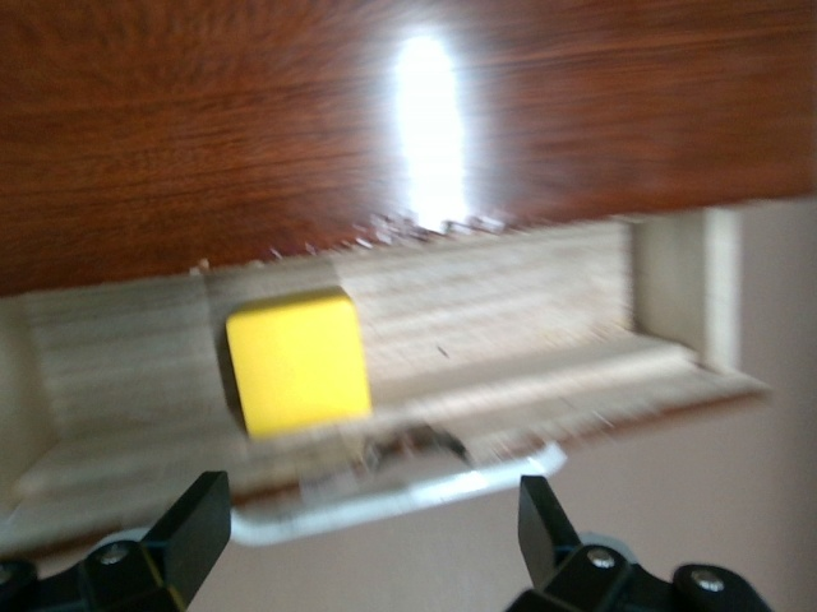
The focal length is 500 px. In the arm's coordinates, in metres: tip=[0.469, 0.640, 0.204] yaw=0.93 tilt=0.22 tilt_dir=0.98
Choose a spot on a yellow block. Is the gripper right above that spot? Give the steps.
Yellow block: pixel (296, 349)
Spot straight below the gripper: (363, 444)
Offset right in the picture ≈ -0.024 m
Offset up in the picture ≈ 0.038 m
Picture right, in the arm's axes = (cos(yaw), sin(yaw)) = (cos(0.93), sin(0.93)) = (0.598, 0.802)
Picture up, in the arm's axes = (-sin(yaw), cos(yaw)) = (-0.802, 0.598)
Move = offset right × picture right + offset up × picture up = -0.024 × (0.598, 0.802) + 0.038 × (-0.802, 0.598) = (-0.045, 0.003) m
Goal = tip + move = (0.469, 0.640) + (-0.045, 0.003) = (0.424, 0.643) m
Distance to move = √((-0.045)² + 0.003²) = 0.045 m
Lined up (within 0.02 m)? 0.045 ≥ 0.02, so no
